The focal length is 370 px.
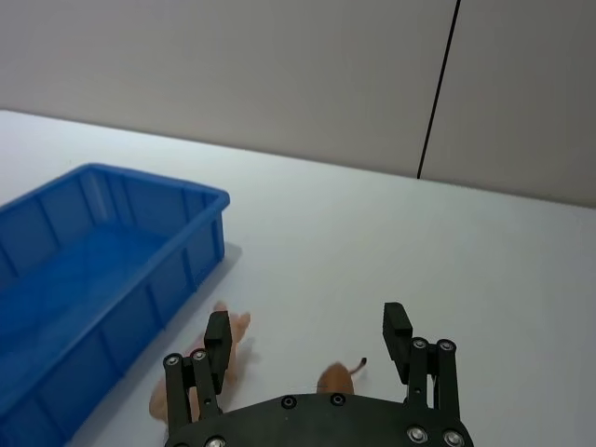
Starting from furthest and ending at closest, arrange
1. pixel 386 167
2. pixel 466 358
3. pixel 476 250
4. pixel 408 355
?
pixel 386 167, pixel 476 250, pixel 466 358, pixel 408 355

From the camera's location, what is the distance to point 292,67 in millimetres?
518

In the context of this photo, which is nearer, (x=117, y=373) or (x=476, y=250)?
(x=117, y=373)

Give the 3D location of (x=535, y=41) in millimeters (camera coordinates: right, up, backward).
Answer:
(267, 205, -407)

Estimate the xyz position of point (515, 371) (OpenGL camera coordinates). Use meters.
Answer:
(0.168, -0.113, -0.279)

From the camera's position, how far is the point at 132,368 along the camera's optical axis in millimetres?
273

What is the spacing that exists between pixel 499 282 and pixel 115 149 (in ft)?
1.89

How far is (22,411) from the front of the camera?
0.19 m

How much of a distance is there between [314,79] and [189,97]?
21.3 centimetres

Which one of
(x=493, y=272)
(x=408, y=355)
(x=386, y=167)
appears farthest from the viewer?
(x=386, y=167)

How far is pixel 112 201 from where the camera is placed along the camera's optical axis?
40.6 cm

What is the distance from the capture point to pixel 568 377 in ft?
0.90

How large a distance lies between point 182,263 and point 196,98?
0.38 metres

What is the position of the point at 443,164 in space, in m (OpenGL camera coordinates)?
(0.208, 0.085, -0.518)

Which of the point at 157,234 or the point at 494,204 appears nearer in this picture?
the point at 157,234

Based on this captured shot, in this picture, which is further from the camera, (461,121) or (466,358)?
(461,121)

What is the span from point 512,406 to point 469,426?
0.127ft

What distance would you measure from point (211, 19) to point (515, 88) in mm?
412

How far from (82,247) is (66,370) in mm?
207

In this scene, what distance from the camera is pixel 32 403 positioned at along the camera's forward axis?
0.631 feet

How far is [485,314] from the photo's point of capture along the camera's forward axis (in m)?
0.33

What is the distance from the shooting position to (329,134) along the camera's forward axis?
1.816 feet

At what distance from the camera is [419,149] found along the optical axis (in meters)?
0.52
